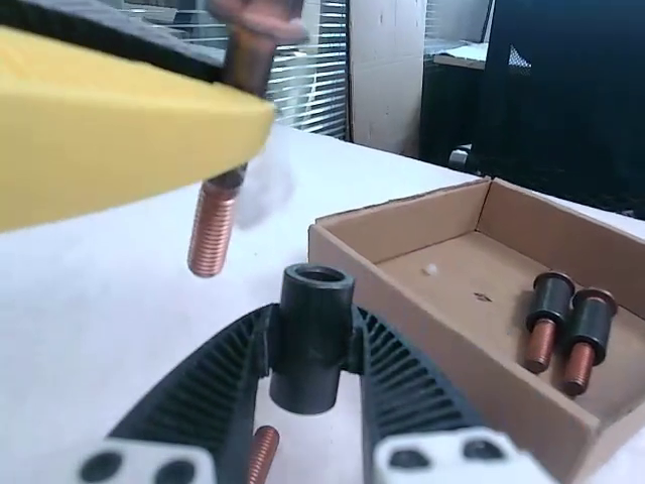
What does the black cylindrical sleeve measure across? It's about 1.8 centimeters across.
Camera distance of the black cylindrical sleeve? About 11.6 centimeters from the camera.
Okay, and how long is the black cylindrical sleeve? About 4.0 centimeters, I think.
